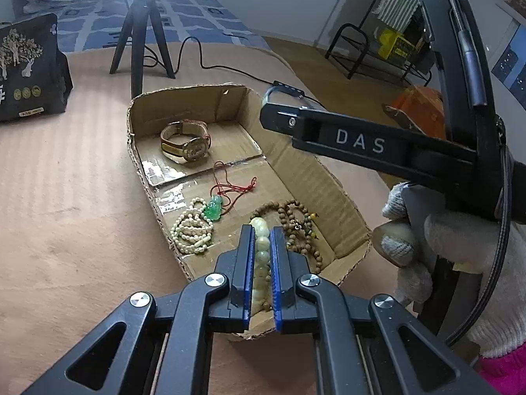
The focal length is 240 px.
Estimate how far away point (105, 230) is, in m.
0.194
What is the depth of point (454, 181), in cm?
6.9
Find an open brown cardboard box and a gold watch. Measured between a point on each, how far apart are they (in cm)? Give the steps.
Open brown cardboard box: pixel (311, 175), depth ≈ 27.1 cm
Gold watch: pixel (186, 146), depth ≈ 25.3 cm
Gap across the image ≈ 14.2 cm
Depth gap = 27.1 − 25.3 = 1.8 cm
Total distance = √(gap across the image² + depth gap²) = √(14.2² + 1.8²) = 14.3 cm
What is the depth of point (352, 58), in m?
2.091
